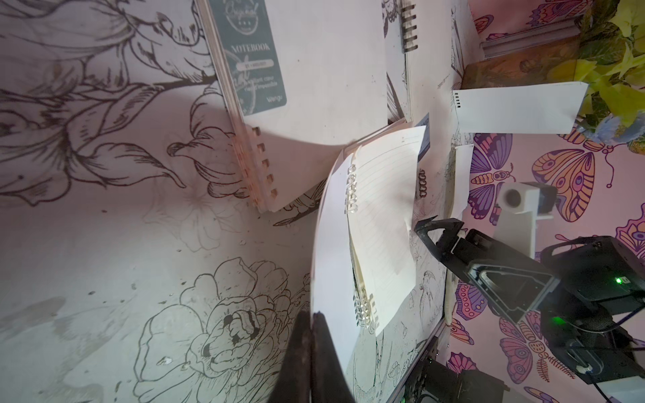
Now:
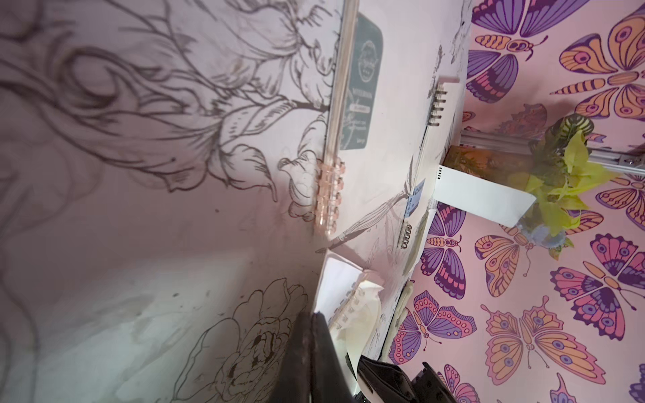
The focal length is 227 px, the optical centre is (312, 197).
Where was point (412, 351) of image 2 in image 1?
[481, 303]
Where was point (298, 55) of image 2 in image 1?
[139, 36]
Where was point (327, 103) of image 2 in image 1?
[210, 73]
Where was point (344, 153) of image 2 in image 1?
[254, 118]
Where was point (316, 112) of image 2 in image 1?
[199, 86]
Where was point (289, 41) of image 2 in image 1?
[118, 26]
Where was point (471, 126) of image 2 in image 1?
[493, 32]
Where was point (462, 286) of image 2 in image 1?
hidden
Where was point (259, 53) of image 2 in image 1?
[81, 50]
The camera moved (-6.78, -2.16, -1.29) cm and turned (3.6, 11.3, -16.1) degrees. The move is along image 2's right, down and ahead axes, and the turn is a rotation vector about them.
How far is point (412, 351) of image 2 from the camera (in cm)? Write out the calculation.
Same point in image 1: (481, 303)
Lens distortion: small, but non-square pixels can throw off triangulation
Estimated depth ≈ 75.8 cm
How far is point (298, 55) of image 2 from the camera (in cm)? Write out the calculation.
Same point in image 1: (139, 36)
Lens distortion: small, but non-square pixels can throw off triangulation
Estimated depth ≈ 10.2 cm
